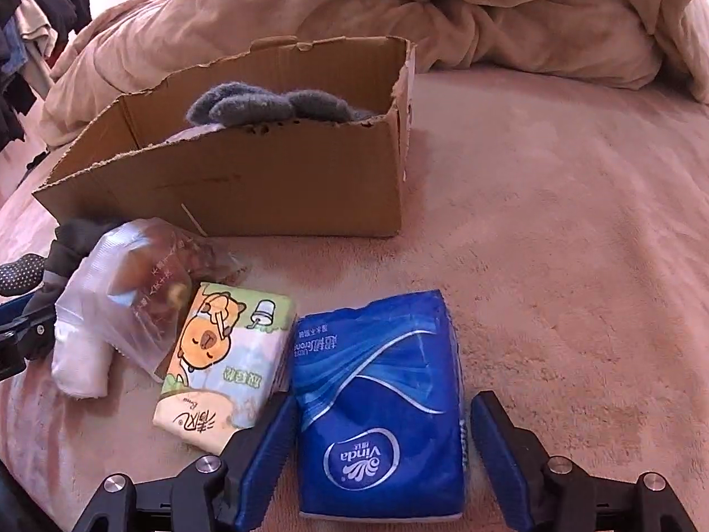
Any idea how wide the blue Vinda tissue pack @ <378, 404> is? Round it.
5 cm
Can you tell me whether the plush pink-tan blanket @ <612, 275> or the blue Vinda tissue pack @ <378, 404> is closer to the camera?
The blue Vinda tissue pack
Tell me how far into the scene the cartoon tissue pack @ <220, 364> sits, measured from the camera. Round it.
11 cm
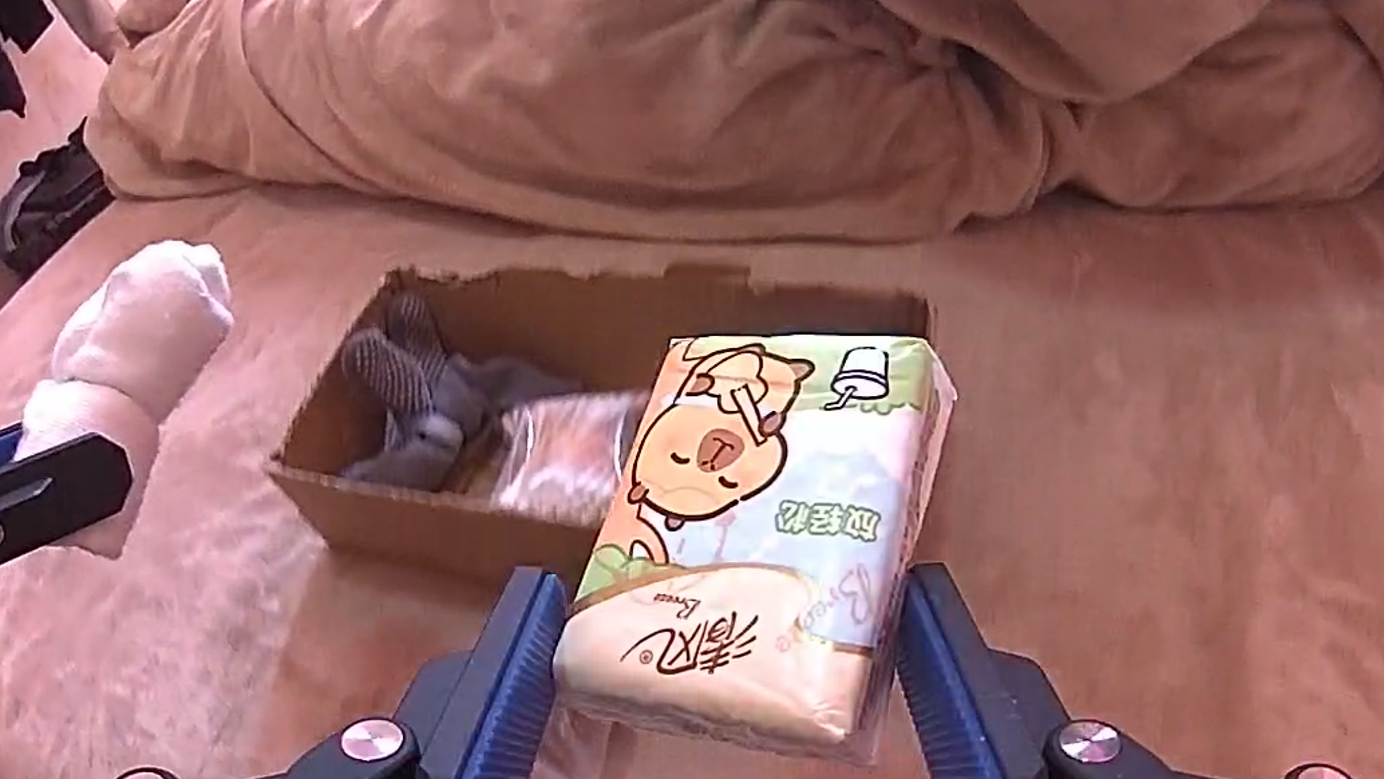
Any idea how wide the cartoon-printed tissue pack @ <768, 518> is? Round it.
4 cm
Can you tell me whether the cartoon-printed tissue pack @ <768, 518> or the open cardboard box @ <366, 505> is closer to the camera?
The cartoon-printed tissue pack
Tell me how far into the scene the bed @ <1206, 455> sits, measured from the camera. Round it.
32 cm
